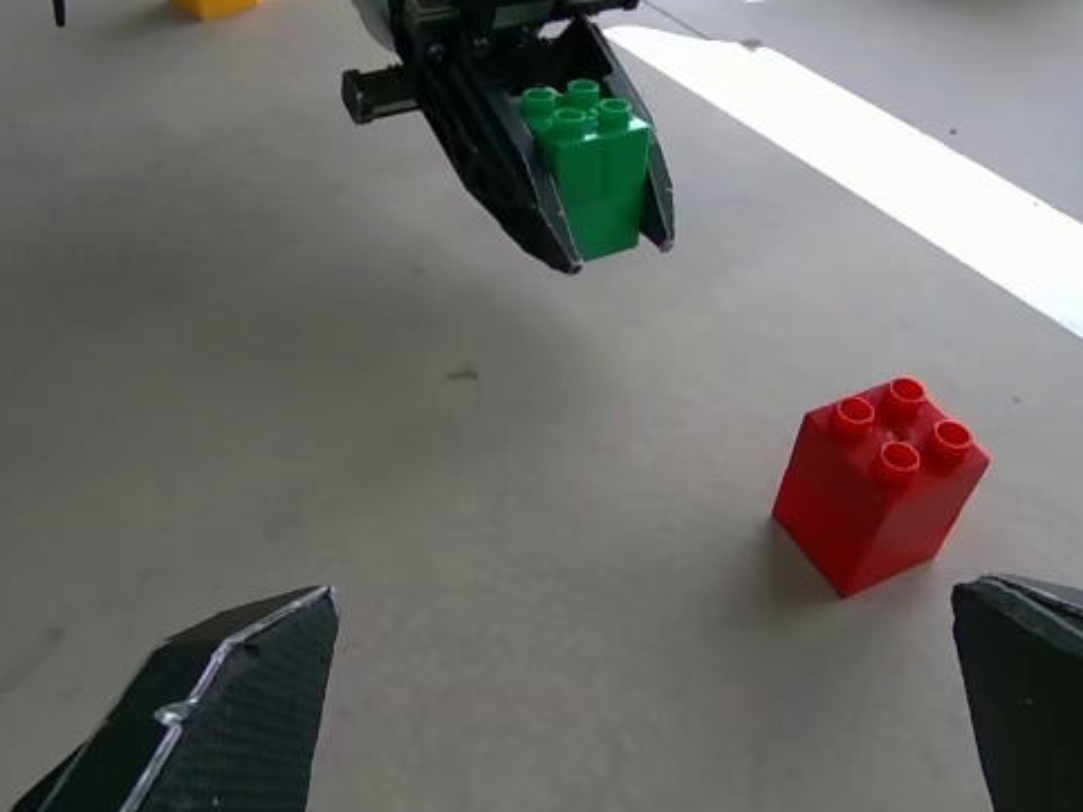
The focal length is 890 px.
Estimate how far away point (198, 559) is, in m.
0.214
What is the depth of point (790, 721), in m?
0.193
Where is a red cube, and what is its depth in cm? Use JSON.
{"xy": [882, 474], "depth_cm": 19.1}
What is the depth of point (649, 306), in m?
0.281
